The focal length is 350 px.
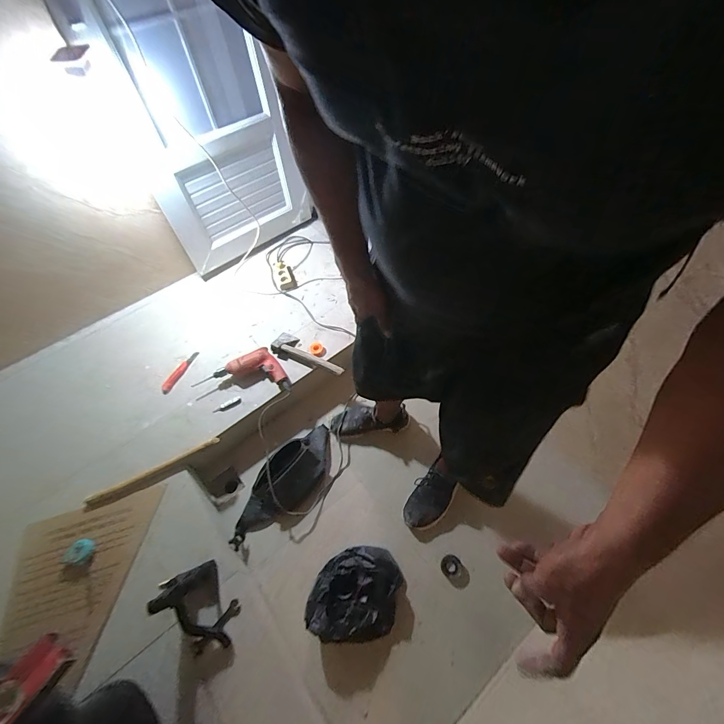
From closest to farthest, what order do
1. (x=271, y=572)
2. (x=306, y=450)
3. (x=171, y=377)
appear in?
(x=271, y=572) → (x=306, y=450) → (x=171, y=377)

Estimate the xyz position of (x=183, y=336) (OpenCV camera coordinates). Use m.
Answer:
(-0.747, -0.105, 1.462)

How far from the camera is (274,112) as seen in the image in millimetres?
1429

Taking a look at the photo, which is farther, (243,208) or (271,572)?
(243,208)

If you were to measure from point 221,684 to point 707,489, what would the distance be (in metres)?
1.06

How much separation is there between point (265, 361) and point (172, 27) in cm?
110.3

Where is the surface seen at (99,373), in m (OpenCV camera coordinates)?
(-1.006, 0.043, 1.337)

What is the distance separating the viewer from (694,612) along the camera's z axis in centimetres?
51.7

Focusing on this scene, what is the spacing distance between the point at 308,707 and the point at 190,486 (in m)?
0.66

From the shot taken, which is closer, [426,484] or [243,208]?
[426,484]

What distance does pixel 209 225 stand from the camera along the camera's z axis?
147.6 cm

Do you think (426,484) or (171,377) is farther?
(171,377)

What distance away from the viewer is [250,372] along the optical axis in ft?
4.22

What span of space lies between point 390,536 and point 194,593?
562mm

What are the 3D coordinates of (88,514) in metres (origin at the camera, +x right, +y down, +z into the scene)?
(-0.836, 0.465, 1.064)

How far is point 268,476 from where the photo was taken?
1113 mm

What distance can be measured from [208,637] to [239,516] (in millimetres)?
313

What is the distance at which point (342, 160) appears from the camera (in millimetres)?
450

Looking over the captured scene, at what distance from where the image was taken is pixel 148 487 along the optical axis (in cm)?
109.3

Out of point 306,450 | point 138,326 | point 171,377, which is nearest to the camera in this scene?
point 306,450

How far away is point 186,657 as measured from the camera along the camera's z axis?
0.83 metres

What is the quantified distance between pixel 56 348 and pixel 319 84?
1.73 m

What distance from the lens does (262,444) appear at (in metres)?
1.28
